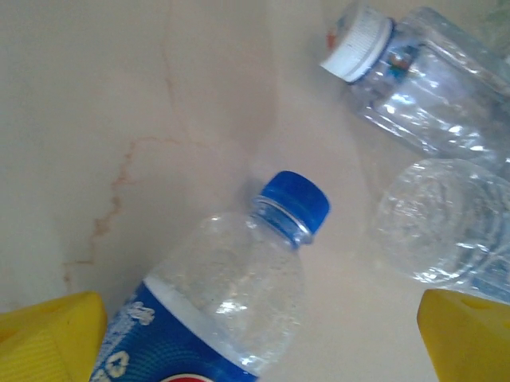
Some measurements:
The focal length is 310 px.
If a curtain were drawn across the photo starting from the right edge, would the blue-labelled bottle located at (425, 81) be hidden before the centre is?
yes
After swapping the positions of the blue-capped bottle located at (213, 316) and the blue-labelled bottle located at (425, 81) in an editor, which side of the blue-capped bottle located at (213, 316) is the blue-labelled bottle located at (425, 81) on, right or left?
left
